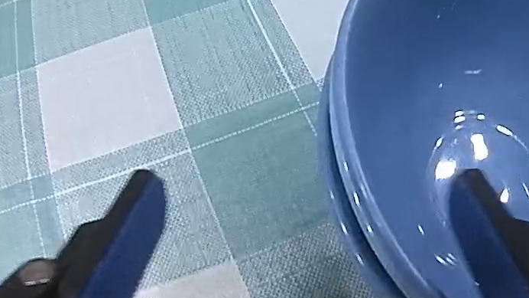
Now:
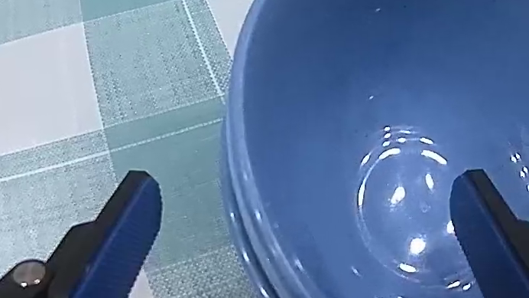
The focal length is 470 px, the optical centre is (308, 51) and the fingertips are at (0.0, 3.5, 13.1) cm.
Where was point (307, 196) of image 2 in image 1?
[393, 176]
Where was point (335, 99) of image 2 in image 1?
[414, 87]
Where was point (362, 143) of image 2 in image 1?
[433, 128]
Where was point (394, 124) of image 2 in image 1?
[466, 108]
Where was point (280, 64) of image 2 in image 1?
[364, 64]
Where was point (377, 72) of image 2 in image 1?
[443, 61]
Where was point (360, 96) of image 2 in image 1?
[429, 84]
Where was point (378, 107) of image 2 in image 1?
[445, 94]
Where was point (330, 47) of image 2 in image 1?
[403, 43]
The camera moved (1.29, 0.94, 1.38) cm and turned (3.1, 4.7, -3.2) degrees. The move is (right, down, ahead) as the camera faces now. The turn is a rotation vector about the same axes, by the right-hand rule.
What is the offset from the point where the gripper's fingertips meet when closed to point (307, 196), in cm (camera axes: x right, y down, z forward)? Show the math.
In image 1: (393, 176)
Lens distortion: small
With the camera's turn undone = (393, 176) rotated by (-3.1, -4.7, 3.2) degrees = (347, 206)
Parallax in x = 347 - 307 = 40 px
Pixels from centre = 347 - 308 = 39 px
Depth = (focal length × move right - pixels from centre × move ahead) / parallax = (470 × 1.29 - 39 × 1.38) / 40 = (606.3 - 53.82) / 40 = 552.48 / 40 = 13.8 cm
Right of the camera = (x - centre x) × depth / focal length = (307 - 308) × 13.8 / 470 = 0.0 cm
Down from the camera = (y - centre y) × depth / focal length = (196 - 51) × 13.8 / 470 = 4.3 cm
From the fingertips = (right, down, depth) - fingertips = (0.0, 4.3, 13.8) - (0.0, 3.5, 13.1) = (0.0, 0.8, 0.7) cm
Is that point where the fingertips would close? maybe
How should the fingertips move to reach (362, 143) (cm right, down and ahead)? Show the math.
In image 1: (433, 128)
Lens distortion: too large to triangulate
Depth ≈ 17.3 cm
Right of the camera = (x - centre x) × depth / focal length = (362 - 308) × 17.3 / 470 = 2.0 cm
Down from the camera = (y - centre y) × depth / focal length = (143 - 51) × 17.3 / 470 = 3.4 cm
From the fingertips = (right, down, depth) - fingertips = (2.0, 3.4, 17.3) - (0.0, 3.5, 13.1) = (2.0, -0.1, 4.2) cm
Is that point where the fingertips would close? no
